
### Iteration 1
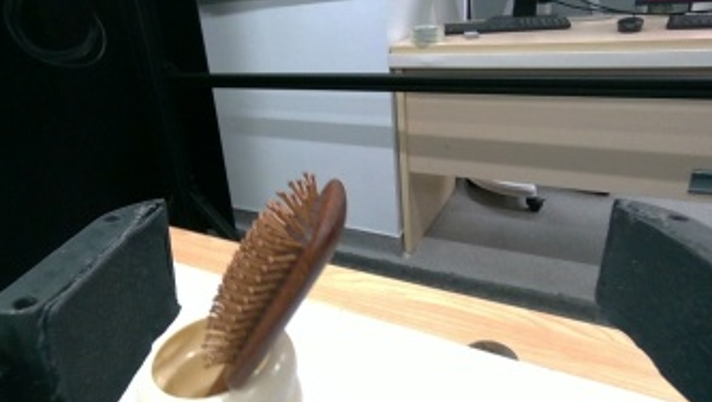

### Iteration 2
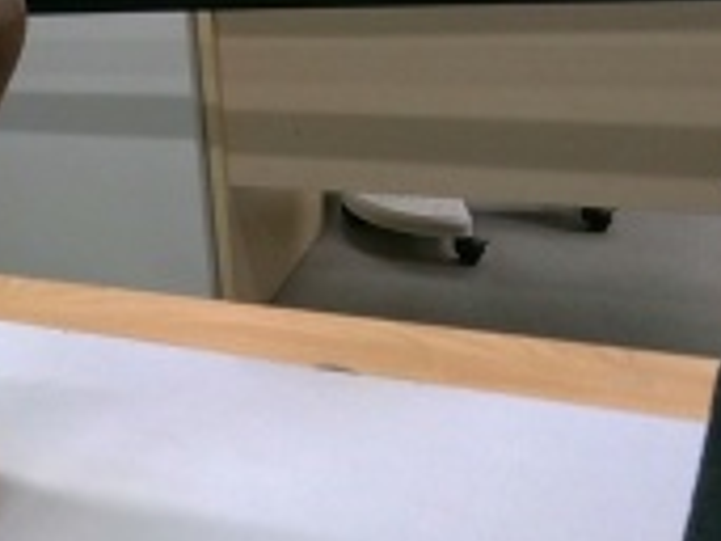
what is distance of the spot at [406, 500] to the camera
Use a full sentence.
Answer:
From where the picture was taken, the spot at [406, 500] is about 0.37 meters away.
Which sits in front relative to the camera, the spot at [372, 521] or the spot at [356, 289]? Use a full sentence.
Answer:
Checking the spot at [372, 521] against the spot at [356, 289], the one with less depth is the spot at [372, 521].
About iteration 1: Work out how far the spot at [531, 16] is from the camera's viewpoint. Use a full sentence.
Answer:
The image puts the spot at [531, 16] at a depth of 1.62 meters.
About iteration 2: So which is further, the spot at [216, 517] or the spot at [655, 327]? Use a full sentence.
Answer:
Between the spot at [216, 517] and the spot at [655, 327], the object deeper in the scene is the spot at [655, 327].
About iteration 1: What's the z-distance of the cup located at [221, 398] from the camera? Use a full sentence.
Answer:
Looking through the camera, the cup located at [221, 398] is about 0.27 meters away.
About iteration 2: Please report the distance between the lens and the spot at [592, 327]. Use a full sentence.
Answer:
The spot at [592, 327] sits 1.80 meters from the camera.
